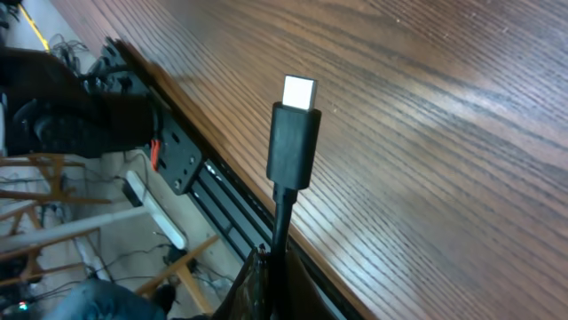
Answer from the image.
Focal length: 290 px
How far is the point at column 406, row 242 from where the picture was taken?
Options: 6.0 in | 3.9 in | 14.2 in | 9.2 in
9.2 in

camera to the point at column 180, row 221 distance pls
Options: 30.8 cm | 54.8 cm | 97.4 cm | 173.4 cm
173.4 cm

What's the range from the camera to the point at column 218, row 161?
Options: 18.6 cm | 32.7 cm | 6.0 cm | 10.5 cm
32.7 cm

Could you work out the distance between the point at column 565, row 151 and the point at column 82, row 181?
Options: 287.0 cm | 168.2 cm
287.0 cm

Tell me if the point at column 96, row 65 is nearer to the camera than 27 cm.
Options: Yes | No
No

